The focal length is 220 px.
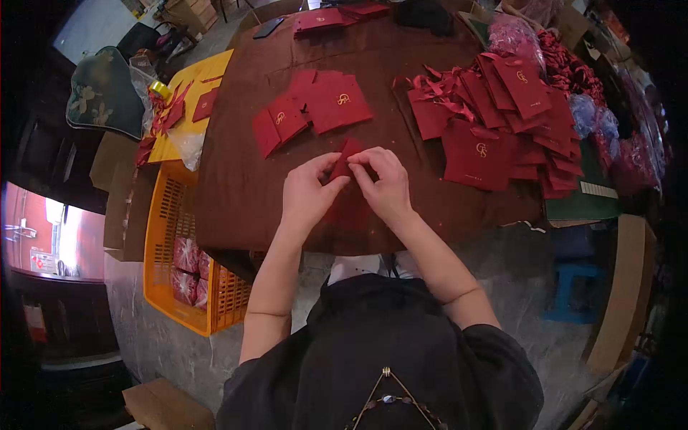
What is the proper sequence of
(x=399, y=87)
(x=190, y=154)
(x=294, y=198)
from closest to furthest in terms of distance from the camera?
(x=294, y=198) < (x=399, y=87) < (x=190, y=154)

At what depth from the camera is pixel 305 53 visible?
22.72 inches

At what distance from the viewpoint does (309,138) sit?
498mm

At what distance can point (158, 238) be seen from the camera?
2.409ft

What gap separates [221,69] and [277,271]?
0.88 metres

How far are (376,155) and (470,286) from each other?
0.28 m

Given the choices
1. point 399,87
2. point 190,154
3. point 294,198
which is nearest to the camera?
point 294,198

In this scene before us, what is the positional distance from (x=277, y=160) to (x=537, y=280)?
47.66 inches

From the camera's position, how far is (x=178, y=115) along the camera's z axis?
0.66 meters

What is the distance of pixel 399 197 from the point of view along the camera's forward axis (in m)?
0.31

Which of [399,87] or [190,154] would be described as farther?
[190,154]

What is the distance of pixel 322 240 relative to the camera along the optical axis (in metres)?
0.49

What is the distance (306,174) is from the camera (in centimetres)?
29.2

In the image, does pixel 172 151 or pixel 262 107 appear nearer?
pixel 262 107

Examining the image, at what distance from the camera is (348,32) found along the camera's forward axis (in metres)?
0.57

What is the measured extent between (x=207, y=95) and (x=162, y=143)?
0.28 metres

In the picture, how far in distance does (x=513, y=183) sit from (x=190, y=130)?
3.261 feet

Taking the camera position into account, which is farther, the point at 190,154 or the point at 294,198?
the point at 190,154

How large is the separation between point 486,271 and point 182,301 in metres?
1.37

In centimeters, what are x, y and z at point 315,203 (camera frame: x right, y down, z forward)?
(-3.9, -1.7, 30.0)

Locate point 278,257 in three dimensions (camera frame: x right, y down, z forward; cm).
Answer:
(-9.5, 6.1, 31.0)

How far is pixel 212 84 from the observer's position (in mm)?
657

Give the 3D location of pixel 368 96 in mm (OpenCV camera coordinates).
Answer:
(64, -310, 511)
